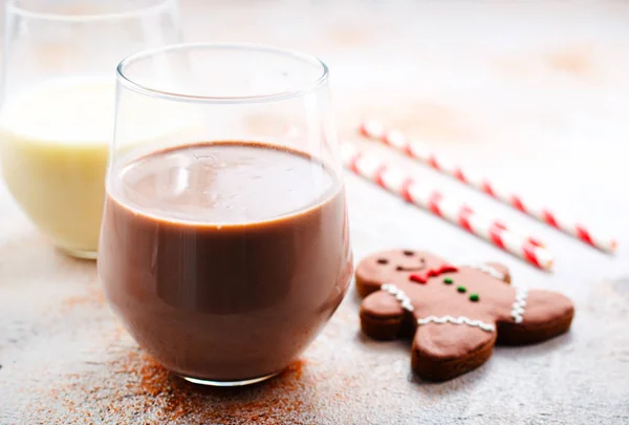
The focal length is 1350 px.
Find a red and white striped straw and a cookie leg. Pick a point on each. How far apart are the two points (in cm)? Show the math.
Red and white striped straw: at (481, 184), depth: about 60.2 cm
Cookie leg: at (450, 349), depth: about 45.1 cm
Gap across the image: about 6.5 cm
Depth gap = 60.2 - 45.1 = 15.1 cm
Straight-line distance = sqrt(gap across the image^2 + depth gap^2) = sqrt(6.5^2 + 15.1^2) = 16.4 cm
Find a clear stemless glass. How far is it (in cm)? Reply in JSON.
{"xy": [224, 211], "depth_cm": 40.6}
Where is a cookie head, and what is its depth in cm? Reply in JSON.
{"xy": [392, 268], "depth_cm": 50.0}
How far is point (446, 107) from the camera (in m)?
0.717
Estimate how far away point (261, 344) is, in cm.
42.3
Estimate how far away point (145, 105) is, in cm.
41.6
